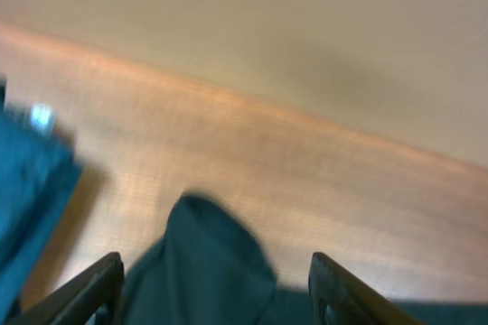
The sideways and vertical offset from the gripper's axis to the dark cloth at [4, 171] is 17cm left and 3cm down.
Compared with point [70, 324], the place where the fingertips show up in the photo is higher.
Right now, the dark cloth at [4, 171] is 21cm from the gripper tips.
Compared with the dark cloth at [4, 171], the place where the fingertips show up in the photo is lower.
